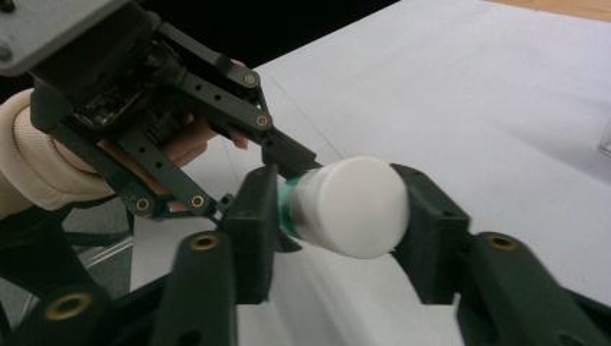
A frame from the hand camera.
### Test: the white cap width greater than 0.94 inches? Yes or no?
yes

